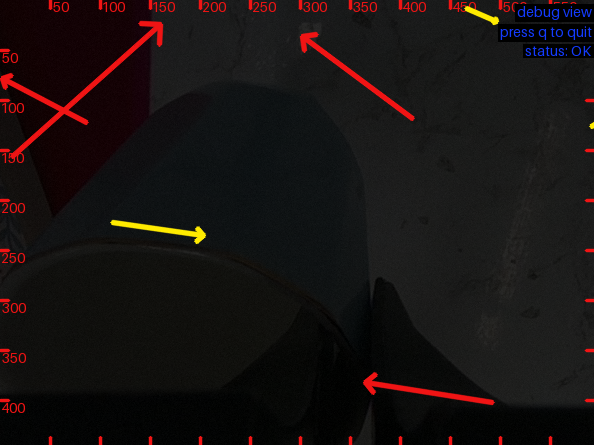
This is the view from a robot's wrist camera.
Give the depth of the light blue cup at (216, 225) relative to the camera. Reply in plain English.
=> Relative to the camera, the light blue cup at (216, 225) sits at a depth of 10.6cm.
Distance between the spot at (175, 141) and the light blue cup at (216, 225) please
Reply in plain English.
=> The estimated distance from the light blue cup at (216, 225) to the spot at (175, 141) is 3.6cm.
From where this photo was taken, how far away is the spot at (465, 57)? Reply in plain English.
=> The z-distance from the camera to the spot at (465, 57) is 26.4cm.
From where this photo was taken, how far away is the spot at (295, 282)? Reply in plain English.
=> Along the camera's viewing axis, the spot at (295, 282) is 10.4cm out.
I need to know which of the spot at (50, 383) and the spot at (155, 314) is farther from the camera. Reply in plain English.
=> Of the spot at (50, 383) and the spot at (155, 314), the one farther from the camera is the spot at (155, 314).
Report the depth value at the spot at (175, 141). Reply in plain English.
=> In camera coordinates, the spot at (175, 141) has a depth of 13.3cm.
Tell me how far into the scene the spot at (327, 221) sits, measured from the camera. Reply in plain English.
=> In this image, the depth of the spot at (327, 221) is roughly 12.6cm.
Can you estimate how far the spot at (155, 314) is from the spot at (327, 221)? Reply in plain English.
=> Between the spot at (327, 221) and the spot at (155, 314), the distance is 6.1cm.
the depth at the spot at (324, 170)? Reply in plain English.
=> The picture puts the spot at (324, 170) at a depth of 14.2cm.
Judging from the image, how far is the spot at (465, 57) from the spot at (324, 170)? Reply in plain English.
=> As the crow flies, the spot at (465, 57) to the spot at (324, 170) is 16.0cm.
